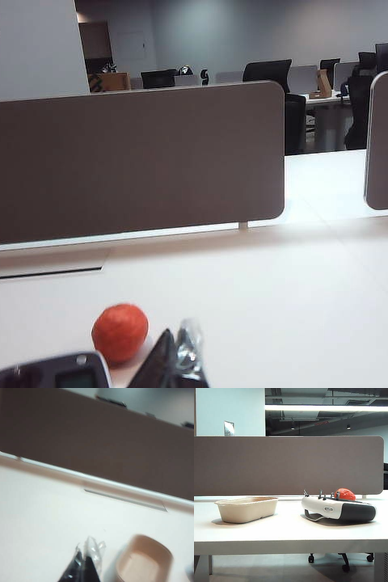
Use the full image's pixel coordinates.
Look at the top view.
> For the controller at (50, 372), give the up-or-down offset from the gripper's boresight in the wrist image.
down by 0.329 metres
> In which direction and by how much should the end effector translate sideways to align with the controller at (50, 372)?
left by 0.187 metres
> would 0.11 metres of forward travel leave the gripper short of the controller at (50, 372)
yep
